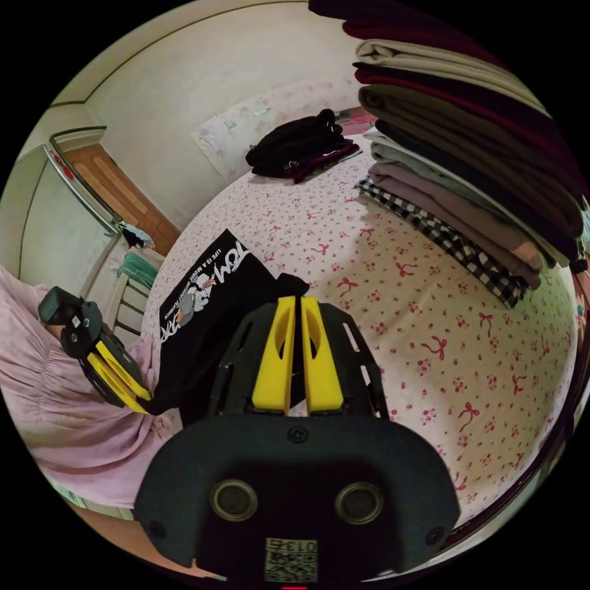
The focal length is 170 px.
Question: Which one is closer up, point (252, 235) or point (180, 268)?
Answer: point (252, 235)

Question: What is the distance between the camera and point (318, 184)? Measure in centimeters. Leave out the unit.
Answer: 45.9

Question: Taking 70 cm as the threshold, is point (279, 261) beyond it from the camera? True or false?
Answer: false

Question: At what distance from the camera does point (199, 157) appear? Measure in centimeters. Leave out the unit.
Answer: 145.8

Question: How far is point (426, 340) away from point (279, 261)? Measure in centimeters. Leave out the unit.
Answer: 28.3

